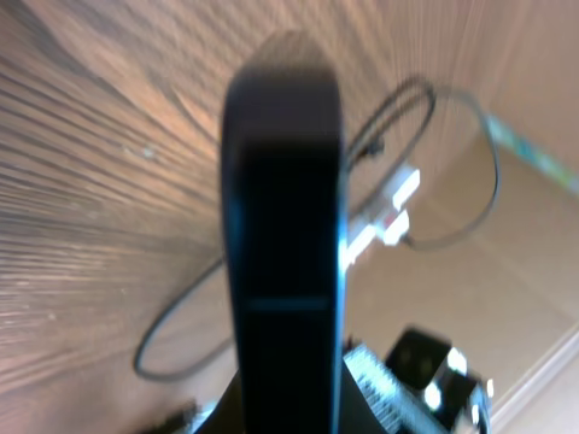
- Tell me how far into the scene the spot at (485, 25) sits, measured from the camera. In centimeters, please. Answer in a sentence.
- The depth of the spot at (485, 25) is 41.2cm.
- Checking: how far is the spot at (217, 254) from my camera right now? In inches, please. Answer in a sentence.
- The distance between the lens and the spot at (217, 254) is 12.0in.
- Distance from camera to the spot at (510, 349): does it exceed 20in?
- yes
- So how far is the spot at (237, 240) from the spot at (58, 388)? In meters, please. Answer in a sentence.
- The vector from the spot at (237, 240) to the spot at (58, 388) has a length of 0.288m.
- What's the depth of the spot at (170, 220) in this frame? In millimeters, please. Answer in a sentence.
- The spot at (170, 220) lies at roughly 228mm from the camera.
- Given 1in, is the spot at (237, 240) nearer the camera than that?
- no
